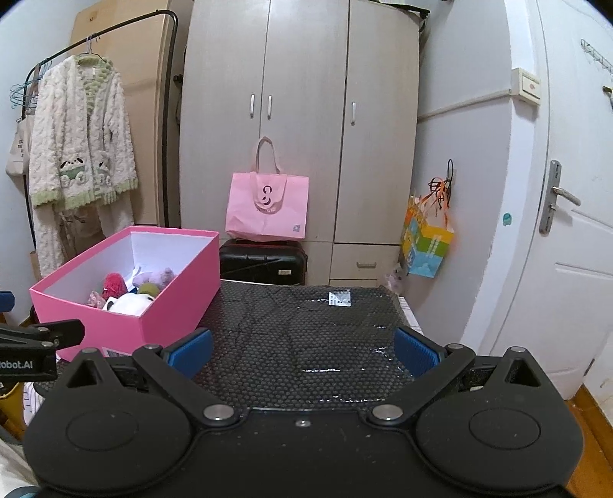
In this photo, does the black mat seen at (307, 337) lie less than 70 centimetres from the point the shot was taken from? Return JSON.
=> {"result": true}
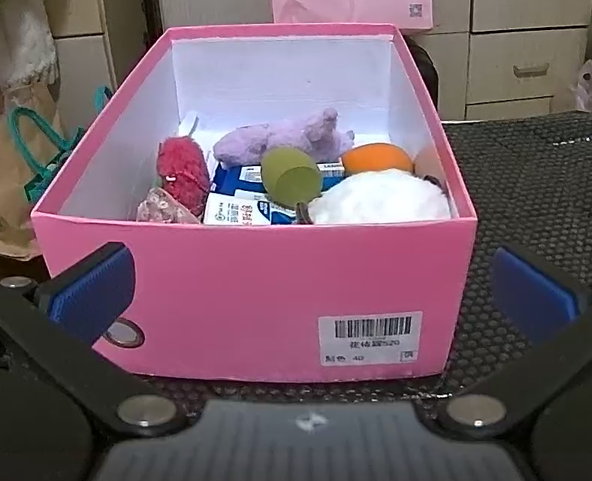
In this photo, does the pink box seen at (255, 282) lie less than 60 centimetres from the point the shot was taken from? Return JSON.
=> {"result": true}
